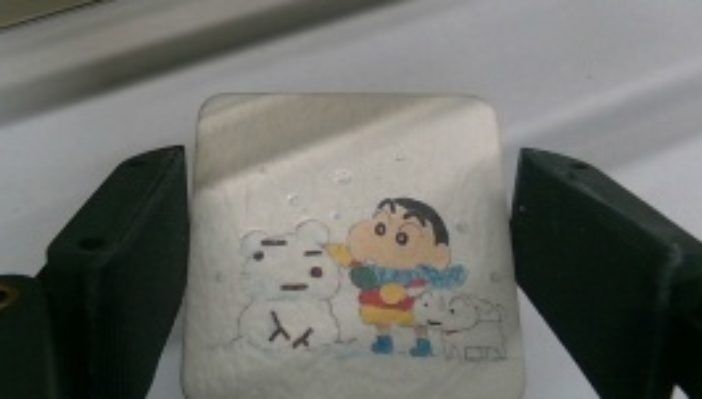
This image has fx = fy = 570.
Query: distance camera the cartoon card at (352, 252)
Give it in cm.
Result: 9.6
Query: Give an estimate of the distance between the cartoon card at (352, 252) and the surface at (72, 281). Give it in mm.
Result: 45
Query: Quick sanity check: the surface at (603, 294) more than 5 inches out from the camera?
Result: no
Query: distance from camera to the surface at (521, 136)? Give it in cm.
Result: 16.2
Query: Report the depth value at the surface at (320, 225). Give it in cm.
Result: 9.7
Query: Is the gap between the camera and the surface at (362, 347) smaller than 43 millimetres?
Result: no
